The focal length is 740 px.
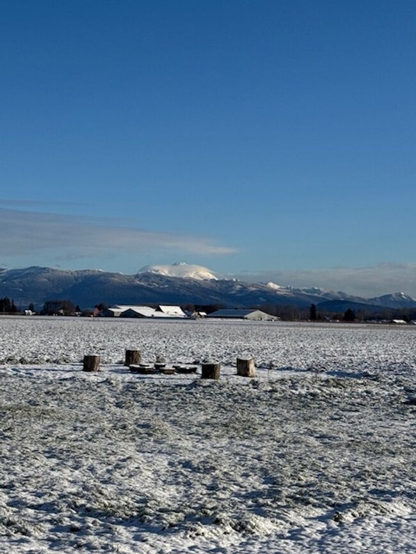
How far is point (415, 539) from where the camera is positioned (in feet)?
26.4

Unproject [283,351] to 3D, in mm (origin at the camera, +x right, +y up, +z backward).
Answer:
(4145, -4057, -40500)

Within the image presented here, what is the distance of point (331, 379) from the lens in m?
24.0

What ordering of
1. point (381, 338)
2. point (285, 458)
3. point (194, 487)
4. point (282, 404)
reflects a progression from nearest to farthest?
point (194, 487) < point (285, 458) < point (282, 404) < point (381, 338)

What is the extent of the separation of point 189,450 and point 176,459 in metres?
0.75

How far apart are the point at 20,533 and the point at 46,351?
27875 millimetres

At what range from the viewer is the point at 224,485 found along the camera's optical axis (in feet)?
33.0

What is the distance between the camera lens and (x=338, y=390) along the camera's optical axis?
21750 millimetres

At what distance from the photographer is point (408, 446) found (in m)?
13.2

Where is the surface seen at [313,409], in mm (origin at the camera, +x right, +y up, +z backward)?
(2550, -3209, -17953)

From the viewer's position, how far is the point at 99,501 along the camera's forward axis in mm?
9133

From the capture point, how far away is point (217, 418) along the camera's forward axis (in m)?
16.0

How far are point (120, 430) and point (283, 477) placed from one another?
4421mm

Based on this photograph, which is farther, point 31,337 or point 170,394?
point 31,337

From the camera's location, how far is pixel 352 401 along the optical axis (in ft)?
64.2

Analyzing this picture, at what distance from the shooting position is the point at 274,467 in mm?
11281

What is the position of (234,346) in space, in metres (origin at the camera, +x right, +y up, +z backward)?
(1.60, -4.16, -44.66)

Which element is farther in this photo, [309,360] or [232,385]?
[309,360]

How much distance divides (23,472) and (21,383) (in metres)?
11.1

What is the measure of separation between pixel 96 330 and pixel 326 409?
5111cm

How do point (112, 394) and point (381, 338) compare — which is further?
point (381, 338)

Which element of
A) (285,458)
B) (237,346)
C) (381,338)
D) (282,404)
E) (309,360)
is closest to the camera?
(285,458)

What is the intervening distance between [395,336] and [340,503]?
211 ft
